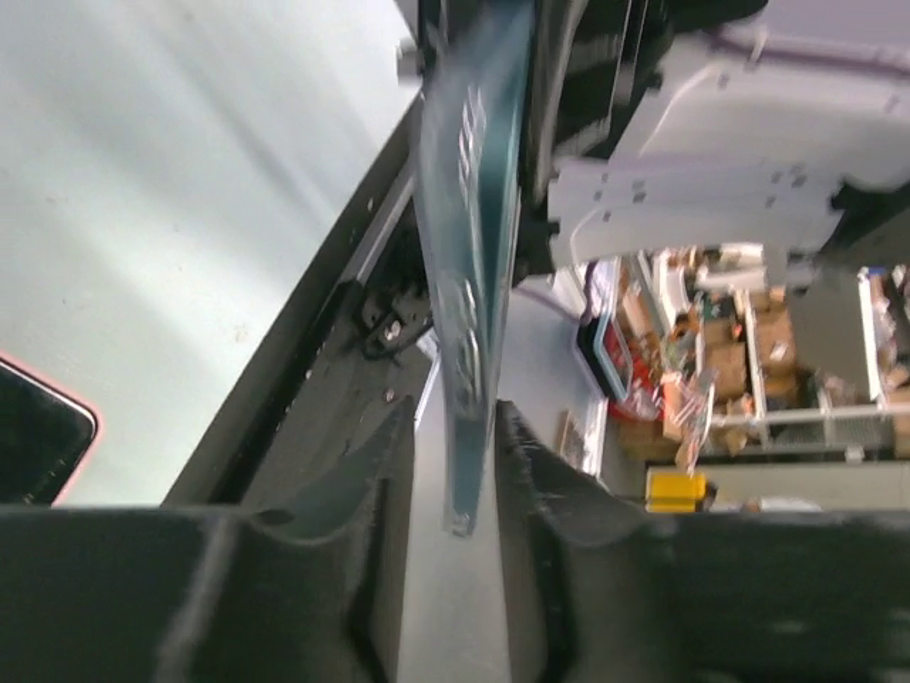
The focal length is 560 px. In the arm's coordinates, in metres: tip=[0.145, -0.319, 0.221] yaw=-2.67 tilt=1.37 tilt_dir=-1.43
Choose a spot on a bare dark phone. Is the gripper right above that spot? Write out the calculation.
Bare dark phone: pixel (49, 430)
Going straight down, the gripper lands at: (83, 457)
Offset right in the picture: about -0.016 m
Offset up in the picture: about 0.010 m
Picture right, in the arm's axes = (cos(yaw), sin(yaw)) = (cos(-2.67), sin(-2.67)) = (-0.891, -0.454)
Picture up, in the arm's axes = (-sin(yaw), cos(yaw)) = (0.454, -0.891)
Move = offset right * picture right + offset up * picture up = -0.016 * (-0.891, -0.454) + 0.010 * (0.454, -0.891) = (0.019, -0.002) m
New position = tip + move = (0.145, -0.319) + (0.019, -0.002) = (0.164, -0.321) m
Length of the move = sqrt(0.019^2 + (-0.002)^2) = 0.019 m
Lined up (within 0.02 m)? 0.019 < 0.02, so yes
